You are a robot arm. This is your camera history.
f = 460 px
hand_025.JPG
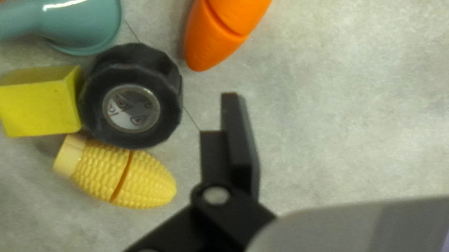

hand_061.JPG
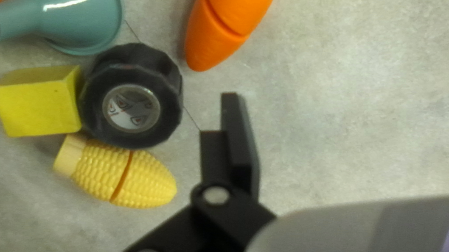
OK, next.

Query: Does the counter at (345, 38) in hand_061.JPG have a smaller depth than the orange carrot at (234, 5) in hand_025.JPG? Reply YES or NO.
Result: NO
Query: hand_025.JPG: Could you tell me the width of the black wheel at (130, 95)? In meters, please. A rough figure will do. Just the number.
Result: 0.05
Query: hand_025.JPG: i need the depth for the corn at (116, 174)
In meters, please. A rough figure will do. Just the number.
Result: 0.27
